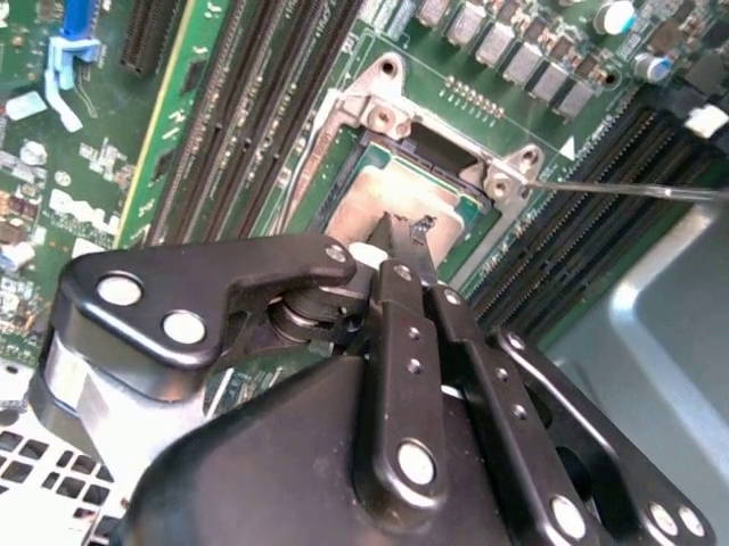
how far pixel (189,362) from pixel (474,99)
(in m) roughly 0.120 m
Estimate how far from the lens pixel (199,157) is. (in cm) roughly 15.0 cm
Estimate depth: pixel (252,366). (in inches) roughly 8.1 in
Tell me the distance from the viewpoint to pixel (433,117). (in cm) roughly 14.6 cm
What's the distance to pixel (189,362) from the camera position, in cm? roughly 6.4 cm
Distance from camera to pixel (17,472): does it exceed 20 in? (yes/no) no
